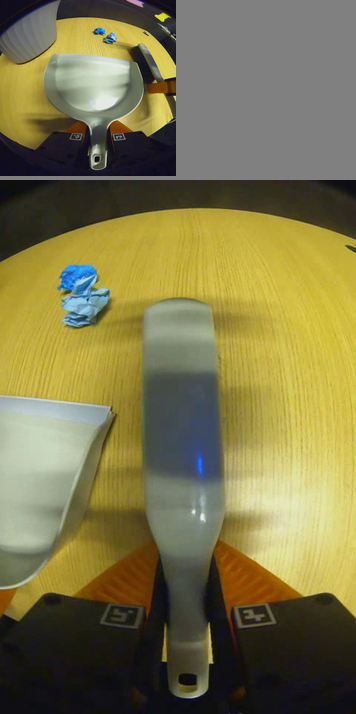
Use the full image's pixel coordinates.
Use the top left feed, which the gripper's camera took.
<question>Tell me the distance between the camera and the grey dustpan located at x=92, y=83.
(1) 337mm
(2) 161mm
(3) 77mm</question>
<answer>2</answer>
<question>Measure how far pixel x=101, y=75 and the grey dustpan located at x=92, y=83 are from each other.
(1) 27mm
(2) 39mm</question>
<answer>1</answer>
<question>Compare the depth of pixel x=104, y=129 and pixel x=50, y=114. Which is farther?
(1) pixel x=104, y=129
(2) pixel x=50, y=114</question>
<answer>2</answer>
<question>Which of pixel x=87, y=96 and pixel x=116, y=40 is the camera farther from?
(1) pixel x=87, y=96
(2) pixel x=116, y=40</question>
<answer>2</answer>
